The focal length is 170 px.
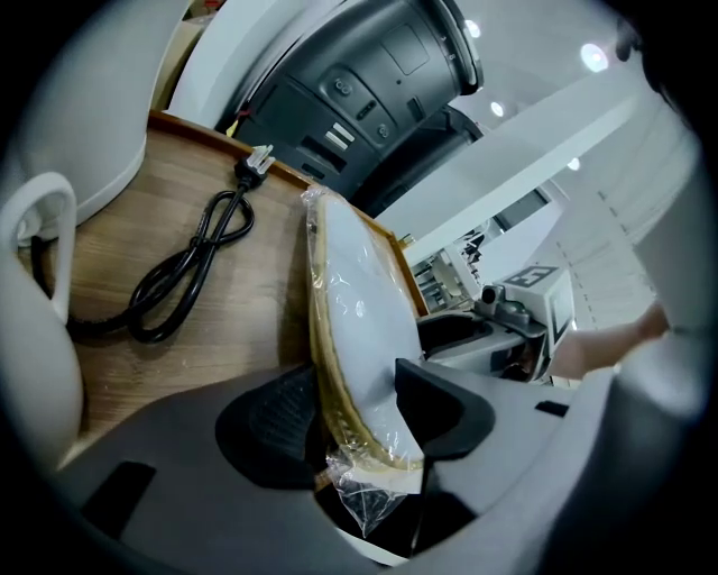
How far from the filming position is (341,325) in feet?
0.331

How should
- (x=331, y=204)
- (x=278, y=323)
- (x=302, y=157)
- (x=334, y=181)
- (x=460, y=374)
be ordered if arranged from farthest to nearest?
(x=334, y=181) → (x=302, y=157) → (x=331, y=204) → (x=278, y=323) → (x=460, y=374)

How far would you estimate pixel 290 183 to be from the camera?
0.613ft

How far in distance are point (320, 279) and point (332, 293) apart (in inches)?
0.50

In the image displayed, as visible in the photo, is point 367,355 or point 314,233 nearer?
point 367,355

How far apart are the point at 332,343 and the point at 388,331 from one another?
1.74 inches

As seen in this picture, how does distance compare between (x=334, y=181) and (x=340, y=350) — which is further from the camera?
(x=334, y=181)

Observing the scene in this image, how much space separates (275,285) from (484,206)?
2.468ft

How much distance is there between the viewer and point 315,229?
127 millimetres

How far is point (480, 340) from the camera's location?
0.120 m

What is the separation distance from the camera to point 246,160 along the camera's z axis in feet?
0.404

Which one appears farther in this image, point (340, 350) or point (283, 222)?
point (283, 222)

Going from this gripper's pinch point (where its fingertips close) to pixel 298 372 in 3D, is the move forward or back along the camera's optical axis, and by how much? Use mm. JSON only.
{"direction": "back", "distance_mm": 34}

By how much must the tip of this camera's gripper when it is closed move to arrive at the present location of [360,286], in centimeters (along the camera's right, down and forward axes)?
(-0.6, -5.0, 1.1)

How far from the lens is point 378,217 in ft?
2.566

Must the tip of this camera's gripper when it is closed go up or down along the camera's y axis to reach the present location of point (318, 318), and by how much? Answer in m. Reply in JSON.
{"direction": "up", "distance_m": 0.032}

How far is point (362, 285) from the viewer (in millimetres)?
122

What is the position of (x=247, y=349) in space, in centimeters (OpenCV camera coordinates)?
(-6.8, 4.2, 9.0)

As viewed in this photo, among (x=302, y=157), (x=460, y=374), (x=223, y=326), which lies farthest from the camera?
(x=302, y=157)

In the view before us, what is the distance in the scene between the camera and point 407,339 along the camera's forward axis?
0.127 meters

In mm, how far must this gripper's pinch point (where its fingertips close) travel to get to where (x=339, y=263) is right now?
71

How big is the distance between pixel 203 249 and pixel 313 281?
73mm

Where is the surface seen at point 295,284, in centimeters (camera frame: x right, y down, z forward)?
(-5.3, 0.2, 13.9)

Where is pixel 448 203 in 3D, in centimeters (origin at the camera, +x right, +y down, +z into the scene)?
(35.1, -30.6, 57.5)

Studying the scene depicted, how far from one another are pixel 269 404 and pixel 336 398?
0.043 m

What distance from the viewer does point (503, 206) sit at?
21.84 inches

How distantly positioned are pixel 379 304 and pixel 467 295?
2.441 ft
